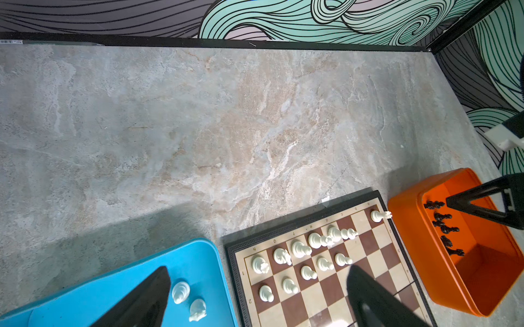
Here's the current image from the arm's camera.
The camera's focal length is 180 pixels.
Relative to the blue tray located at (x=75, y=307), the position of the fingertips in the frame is higher.
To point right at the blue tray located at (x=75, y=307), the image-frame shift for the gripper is down.
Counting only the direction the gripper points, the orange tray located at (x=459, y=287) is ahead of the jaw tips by 10.6 centimeters.
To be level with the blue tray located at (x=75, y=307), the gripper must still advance 5.1 centimeters.
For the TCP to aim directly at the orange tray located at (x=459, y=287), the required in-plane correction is 30.3 centimeters to the right and 18.5 centimeters down.
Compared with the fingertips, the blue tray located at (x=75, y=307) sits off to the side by 18.9 centimeters to the left.
